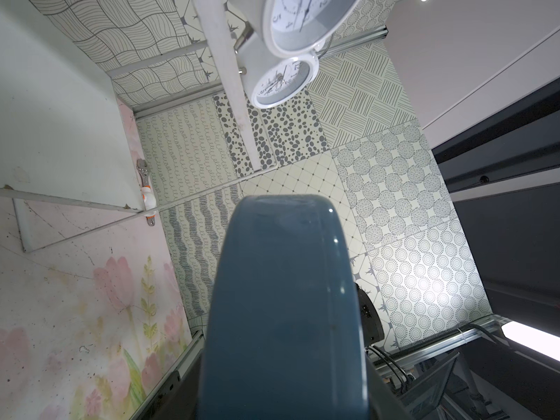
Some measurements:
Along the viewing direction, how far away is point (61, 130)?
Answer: about 22.3 cm
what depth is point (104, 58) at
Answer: about 60.5 cm
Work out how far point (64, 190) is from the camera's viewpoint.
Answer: about 20.6 cm
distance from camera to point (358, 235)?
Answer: about 80.3 cm
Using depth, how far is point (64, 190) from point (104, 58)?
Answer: about 59.8 cm
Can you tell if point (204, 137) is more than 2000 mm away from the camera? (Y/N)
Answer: N
